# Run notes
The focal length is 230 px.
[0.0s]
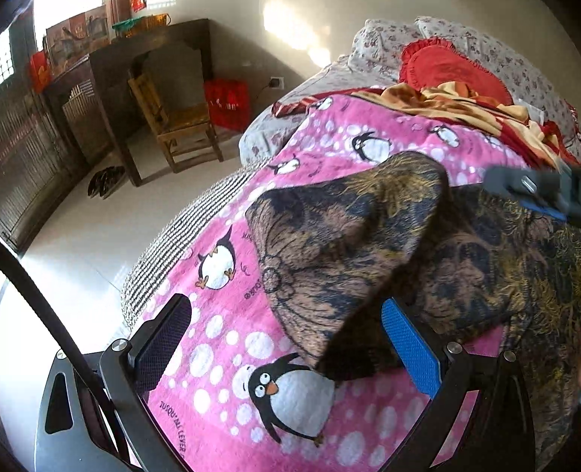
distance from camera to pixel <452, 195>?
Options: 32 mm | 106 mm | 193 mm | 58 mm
193 mm
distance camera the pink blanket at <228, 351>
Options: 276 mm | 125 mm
125 mm
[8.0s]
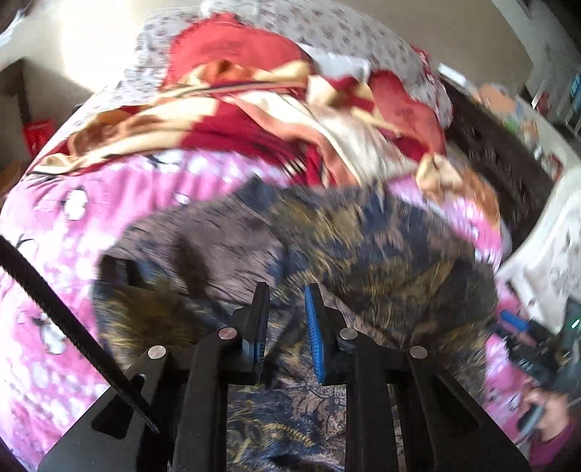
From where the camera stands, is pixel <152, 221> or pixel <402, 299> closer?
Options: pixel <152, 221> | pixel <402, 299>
pixel <152, 221>
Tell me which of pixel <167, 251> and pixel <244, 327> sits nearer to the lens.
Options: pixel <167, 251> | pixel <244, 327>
pixel <244, 327>
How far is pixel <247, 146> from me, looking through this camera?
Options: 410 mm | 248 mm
248 mm
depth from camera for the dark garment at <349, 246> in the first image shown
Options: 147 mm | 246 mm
147 mm
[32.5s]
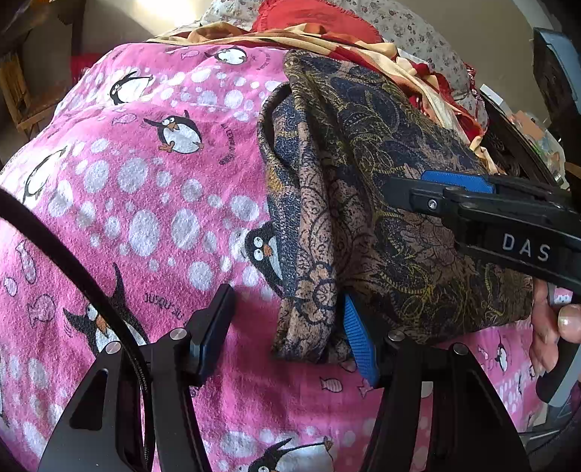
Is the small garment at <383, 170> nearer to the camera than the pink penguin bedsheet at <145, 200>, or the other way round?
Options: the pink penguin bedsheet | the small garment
the pink penguin bedsheet
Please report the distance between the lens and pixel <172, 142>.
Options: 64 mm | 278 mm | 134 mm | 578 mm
134 mm
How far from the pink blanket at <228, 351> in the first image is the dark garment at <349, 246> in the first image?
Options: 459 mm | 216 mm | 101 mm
101 mm
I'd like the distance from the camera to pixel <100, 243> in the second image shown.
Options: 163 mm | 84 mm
163 mm
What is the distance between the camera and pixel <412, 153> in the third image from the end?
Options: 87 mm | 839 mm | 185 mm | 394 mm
185 mm
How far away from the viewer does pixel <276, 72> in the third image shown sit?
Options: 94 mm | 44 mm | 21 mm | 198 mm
198 mm
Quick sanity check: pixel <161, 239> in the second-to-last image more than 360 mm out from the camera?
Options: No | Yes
No
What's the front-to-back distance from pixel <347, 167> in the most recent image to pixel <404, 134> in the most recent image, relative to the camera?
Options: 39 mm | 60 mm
60 mm
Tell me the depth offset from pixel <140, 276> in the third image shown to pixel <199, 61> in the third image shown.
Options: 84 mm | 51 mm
84 mm
